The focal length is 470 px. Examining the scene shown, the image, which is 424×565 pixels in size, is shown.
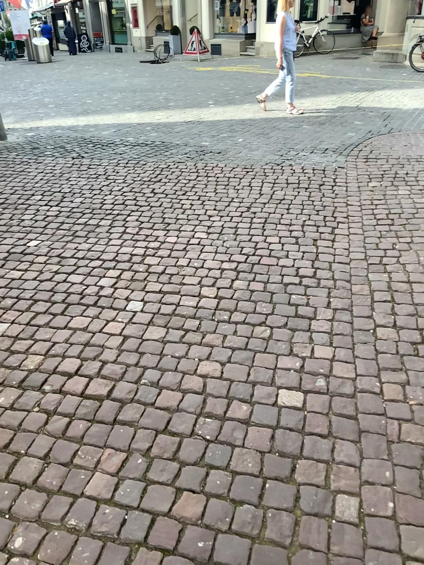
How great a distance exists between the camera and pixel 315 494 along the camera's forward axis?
1.59 meters

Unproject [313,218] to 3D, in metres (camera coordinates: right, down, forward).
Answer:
(0.82, -0.46, 3.73)

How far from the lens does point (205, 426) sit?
1865mm

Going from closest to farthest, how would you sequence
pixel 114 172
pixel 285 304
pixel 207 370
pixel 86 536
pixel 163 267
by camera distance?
pixel 86 536
pixel 207 370
pixel 285 304
pixel 163 267
pixel 114 172

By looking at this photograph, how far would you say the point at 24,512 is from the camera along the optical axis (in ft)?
5.14

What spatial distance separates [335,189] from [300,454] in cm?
307

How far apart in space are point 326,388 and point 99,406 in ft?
3.22

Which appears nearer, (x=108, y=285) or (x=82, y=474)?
(x=82, y=474)

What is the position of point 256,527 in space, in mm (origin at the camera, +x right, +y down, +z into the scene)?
(145, 809, 1497)

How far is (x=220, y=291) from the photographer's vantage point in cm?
278

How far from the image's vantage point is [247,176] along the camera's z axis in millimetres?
4746

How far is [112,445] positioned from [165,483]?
273 mm

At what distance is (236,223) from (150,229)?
0.68 meters

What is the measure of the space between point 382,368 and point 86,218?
2.66m

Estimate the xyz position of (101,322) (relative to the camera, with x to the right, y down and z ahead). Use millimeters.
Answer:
(-592, 248, 2516)

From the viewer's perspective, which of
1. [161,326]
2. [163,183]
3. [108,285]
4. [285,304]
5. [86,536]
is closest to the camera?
[86,536]

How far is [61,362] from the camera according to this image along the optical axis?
223cm

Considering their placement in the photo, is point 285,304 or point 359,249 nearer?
point 285,304

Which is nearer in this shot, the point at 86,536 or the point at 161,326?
the point at 86,536

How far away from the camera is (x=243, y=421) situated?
1.88 m

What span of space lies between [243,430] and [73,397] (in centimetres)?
75

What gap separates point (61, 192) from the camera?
14.5 feet

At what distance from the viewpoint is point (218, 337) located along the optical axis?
238cm
